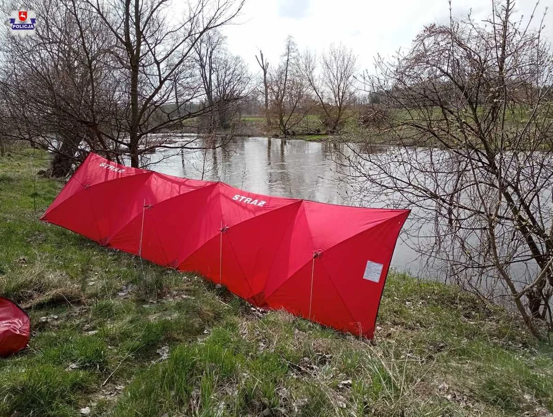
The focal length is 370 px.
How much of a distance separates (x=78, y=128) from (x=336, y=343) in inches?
349

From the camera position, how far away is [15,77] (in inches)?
380

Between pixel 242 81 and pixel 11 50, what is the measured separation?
671 centimetres

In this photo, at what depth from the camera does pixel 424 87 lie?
548cm

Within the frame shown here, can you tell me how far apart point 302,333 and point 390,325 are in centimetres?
160

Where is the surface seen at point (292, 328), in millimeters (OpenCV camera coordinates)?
(175, 1320, 4035)

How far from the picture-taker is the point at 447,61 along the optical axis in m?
5.30

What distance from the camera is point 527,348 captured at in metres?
4.58

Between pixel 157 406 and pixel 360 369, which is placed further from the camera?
pixel 360 369

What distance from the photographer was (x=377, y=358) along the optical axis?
338 centimetres

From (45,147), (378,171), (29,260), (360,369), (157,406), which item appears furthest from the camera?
(45,147)

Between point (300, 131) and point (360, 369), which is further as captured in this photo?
point (300, 131)

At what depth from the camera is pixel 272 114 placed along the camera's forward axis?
3878 cm

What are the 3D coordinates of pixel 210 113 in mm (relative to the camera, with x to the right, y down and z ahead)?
(-1714, -2484, 9578)

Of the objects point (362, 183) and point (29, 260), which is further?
point (362, 183)

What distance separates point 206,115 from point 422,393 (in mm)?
8520

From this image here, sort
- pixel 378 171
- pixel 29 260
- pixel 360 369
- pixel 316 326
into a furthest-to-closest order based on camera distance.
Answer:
pixel 378 171, pixel 29 260, pixel 316 326, pixel 360 369

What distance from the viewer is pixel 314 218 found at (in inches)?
189

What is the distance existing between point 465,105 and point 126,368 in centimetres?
525

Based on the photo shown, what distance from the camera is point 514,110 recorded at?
192 inches

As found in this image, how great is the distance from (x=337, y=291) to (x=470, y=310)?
9.07 ft

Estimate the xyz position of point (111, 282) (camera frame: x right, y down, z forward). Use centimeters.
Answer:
(-220, 98, 489)

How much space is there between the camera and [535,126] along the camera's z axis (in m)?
4.65
